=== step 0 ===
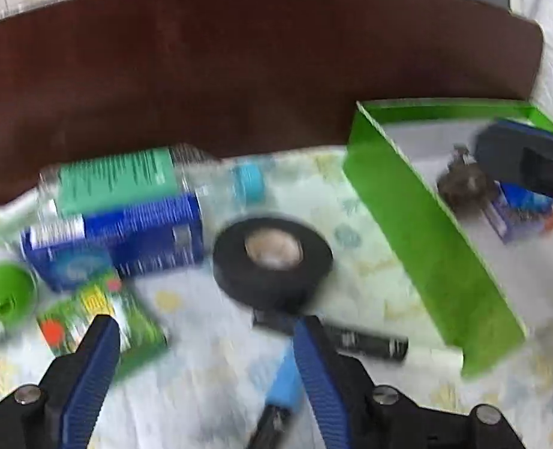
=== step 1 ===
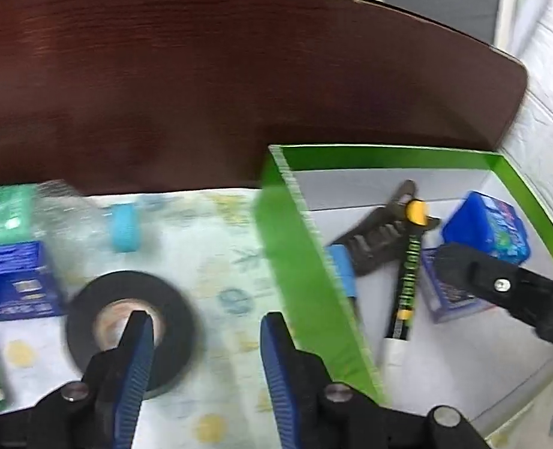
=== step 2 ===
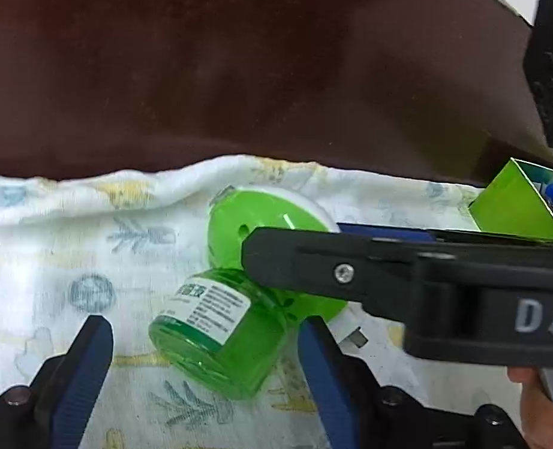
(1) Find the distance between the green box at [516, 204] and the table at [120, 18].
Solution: Around 31.4 cm
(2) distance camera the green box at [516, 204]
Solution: Around 26.9 cm
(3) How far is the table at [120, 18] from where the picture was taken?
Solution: Around 11.1 cm
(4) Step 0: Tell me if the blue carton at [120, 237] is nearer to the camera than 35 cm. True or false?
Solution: True
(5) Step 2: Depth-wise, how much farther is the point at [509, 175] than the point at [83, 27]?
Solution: Around 16.5 cm
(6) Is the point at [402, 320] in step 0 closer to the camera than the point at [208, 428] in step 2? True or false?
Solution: False
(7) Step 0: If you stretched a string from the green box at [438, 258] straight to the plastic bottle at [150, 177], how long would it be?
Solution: Around 18.7 cm
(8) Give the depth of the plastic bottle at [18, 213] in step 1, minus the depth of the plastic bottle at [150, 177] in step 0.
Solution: -4.9 cm
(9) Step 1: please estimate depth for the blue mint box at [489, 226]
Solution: Around 24.1 cm
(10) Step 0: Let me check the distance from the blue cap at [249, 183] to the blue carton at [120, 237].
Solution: Around 9.6 cm
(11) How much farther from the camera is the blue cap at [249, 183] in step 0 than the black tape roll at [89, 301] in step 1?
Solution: 6.8 cm
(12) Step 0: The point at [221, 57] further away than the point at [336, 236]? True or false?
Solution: False
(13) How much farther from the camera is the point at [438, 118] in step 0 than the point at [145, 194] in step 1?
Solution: 6.7 cm
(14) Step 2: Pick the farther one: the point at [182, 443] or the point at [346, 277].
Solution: The point at [182, 443]
